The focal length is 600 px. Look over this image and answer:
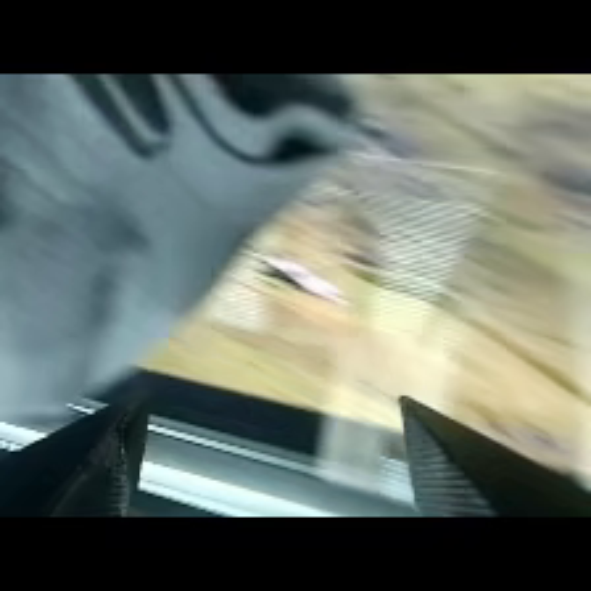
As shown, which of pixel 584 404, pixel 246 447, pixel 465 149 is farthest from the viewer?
pixel 246 447

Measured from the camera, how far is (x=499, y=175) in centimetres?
12.7

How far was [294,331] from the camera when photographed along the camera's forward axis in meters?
0.193

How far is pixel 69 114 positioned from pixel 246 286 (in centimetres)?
6.7

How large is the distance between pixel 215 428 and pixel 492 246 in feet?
0.518

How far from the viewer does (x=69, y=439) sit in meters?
0.153

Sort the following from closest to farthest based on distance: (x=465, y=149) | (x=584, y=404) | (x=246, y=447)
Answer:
(x=465, y=149) → (x=584, y=404) → (x=246, y=447)

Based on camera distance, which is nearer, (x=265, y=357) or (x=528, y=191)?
(x=528, y=191)

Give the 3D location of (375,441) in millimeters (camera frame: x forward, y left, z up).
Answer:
(235, -47, -44)

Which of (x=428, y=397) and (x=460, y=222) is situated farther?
(x=428, y=397)

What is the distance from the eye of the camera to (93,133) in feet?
0.490

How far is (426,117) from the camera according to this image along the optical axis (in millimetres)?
122

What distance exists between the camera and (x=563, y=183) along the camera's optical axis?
12.5 centimetres

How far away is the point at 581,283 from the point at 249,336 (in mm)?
99

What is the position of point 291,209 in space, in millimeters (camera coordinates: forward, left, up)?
(151, -9, 30)

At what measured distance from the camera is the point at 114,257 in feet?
0.615

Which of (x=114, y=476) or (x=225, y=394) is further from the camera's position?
(x=225, y=394)

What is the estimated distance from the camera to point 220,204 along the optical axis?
0.157 meters

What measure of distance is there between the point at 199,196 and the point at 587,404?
128 millimetres

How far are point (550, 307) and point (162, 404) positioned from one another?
0.164 meters

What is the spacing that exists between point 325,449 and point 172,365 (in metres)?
0.074

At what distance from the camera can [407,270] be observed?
15.7 cm

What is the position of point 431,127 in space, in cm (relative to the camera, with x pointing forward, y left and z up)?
(12.3, -3.6, 4.1)
